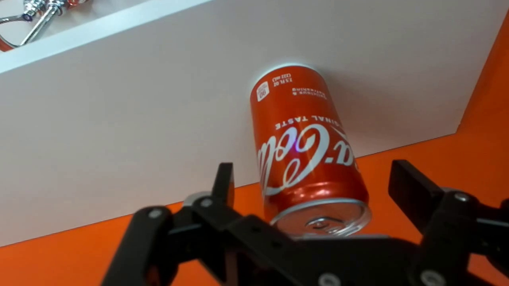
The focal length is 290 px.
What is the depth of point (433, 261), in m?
0.075
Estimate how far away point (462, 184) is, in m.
0.268
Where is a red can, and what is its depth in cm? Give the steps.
Location: (302, 103)
Edge pixels: (257, 159), (350, 146)
Size in the image = √((350 - 257)² + (159 - 146)²) = 94 px
True size ≈ 5.3 cm
Distance from the camera = focal length × true size / size in the image = 290 × 5.3 / 94 = 16.4 cm
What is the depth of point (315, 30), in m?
0.181
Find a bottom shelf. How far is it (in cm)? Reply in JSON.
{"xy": [139, 107], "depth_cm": 21.2}
